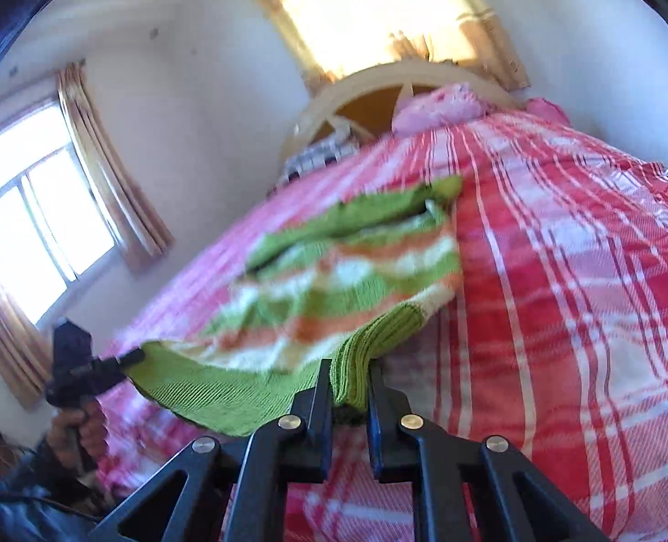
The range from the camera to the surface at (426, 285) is 237 millimetres.
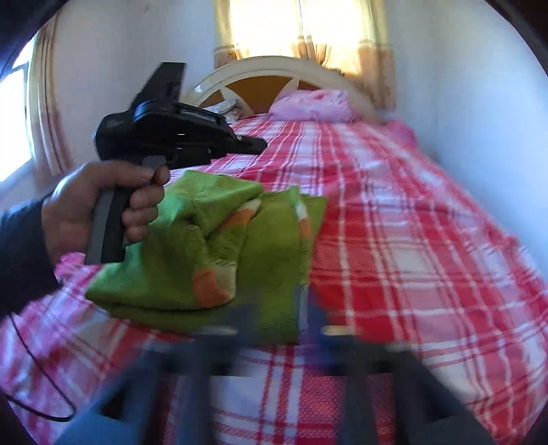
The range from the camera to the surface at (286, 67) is 1263 millimetres.
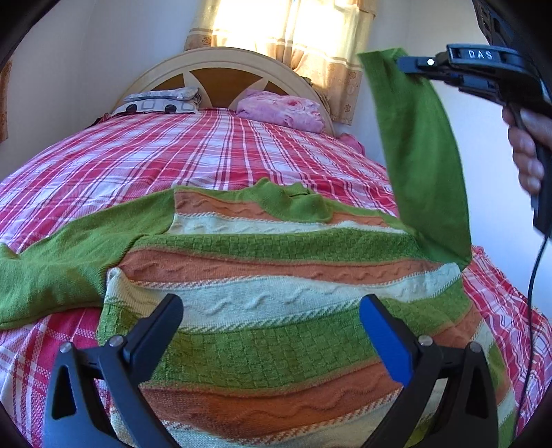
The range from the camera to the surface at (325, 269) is 202 millimetres.
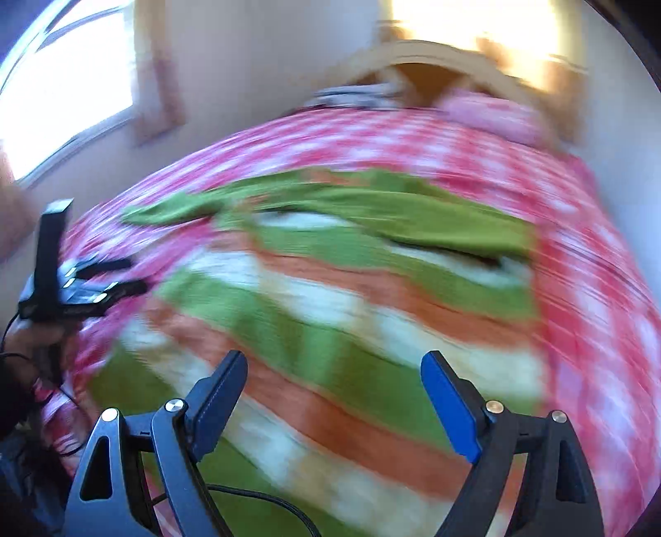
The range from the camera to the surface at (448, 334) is 179 millimetres.
